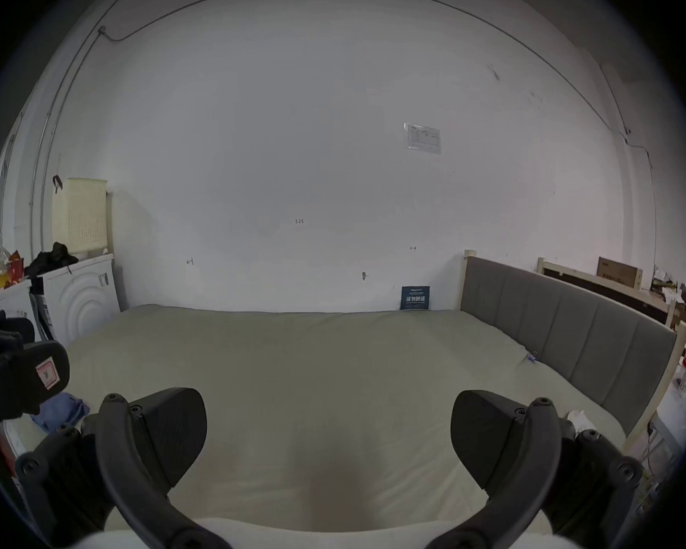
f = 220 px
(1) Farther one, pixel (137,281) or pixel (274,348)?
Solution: Pixel (137,281) is the farther one.
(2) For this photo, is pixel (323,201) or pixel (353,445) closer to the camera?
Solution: Pixel (353,445) is the nearer one.
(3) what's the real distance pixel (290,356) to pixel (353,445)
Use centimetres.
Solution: It's about 39.5 cm.
